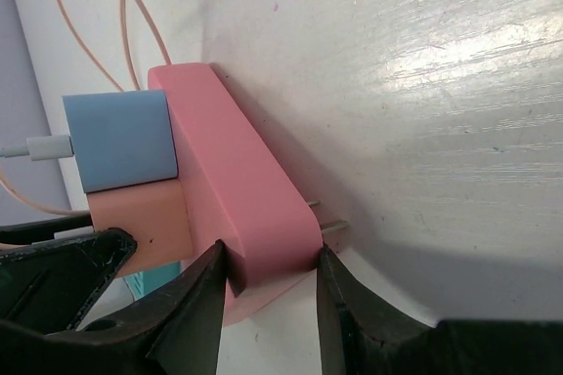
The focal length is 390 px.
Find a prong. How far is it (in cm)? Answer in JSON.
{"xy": [328, 228], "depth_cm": 15.6}
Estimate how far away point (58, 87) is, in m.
0.52
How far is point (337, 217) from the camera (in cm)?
15.9
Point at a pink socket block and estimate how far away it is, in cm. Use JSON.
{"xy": [148, 210], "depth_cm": 18.0}
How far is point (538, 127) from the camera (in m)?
0.10
